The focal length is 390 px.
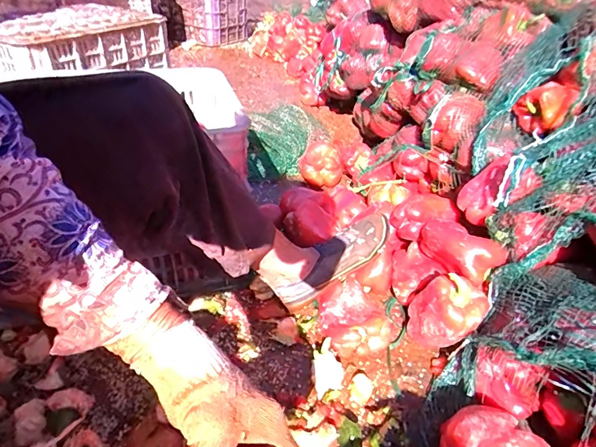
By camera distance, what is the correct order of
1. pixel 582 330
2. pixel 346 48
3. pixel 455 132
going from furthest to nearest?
pixel 346 48 > pixel 455 132 > pixel 582 330

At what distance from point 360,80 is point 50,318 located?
1.126 m

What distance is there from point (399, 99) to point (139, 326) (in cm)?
81.3

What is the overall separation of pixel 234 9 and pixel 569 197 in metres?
1.992

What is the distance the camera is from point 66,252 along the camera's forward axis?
0.836 feet

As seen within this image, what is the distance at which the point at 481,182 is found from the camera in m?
0.688

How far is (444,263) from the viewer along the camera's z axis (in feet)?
2.110

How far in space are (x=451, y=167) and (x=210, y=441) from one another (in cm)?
70.7

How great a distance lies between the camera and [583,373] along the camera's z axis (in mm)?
406

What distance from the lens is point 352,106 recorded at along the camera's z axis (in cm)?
142.1

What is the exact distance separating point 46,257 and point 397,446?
46.1cm

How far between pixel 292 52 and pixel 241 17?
39.3 centimetres

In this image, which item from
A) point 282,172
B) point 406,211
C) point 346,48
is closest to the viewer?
point 406,211

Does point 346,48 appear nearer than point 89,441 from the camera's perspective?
No

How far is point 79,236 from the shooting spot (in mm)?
262

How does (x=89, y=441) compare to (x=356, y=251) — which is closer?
(x=89, y=441)

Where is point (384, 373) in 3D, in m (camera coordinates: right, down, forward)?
(0.129, 0.225, 0.589)

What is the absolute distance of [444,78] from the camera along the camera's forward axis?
34.00 inches

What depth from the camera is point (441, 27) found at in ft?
3.212

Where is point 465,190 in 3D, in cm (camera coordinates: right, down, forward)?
(30.0, -5.9, 70.6)

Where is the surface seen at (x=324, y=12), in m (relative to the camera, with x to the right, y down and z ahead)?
(0.139, -1.099, 2.049)

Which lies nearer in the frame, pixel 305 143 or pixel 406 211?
pixel 406 211

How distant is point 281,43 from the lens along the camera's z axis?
2035 mm
